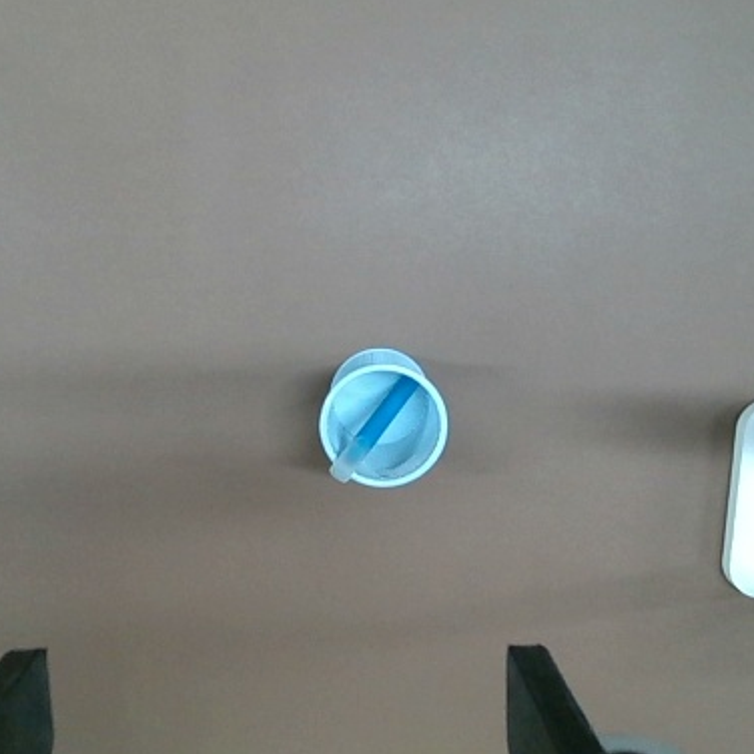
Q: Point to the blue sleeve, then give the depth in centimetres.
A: Not in frame.
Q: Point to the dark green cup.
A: Dark green cup not found.
